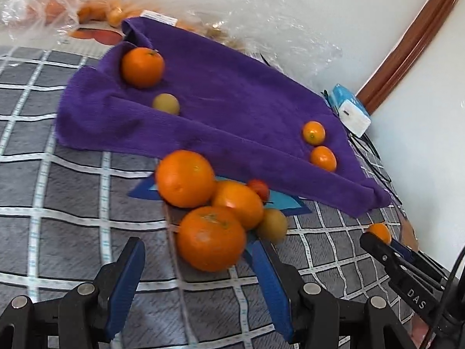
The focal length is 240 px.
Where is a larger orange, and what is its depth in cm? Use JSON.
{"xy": [210, 237], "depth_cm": 12.7}
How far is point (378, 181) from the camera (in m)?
0.38
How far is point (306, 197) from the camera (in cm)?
23.0
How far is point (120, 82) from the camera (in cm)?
18.8
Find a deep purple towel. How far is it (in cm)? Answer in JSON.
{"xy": [244, 114], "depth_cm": 26.3}
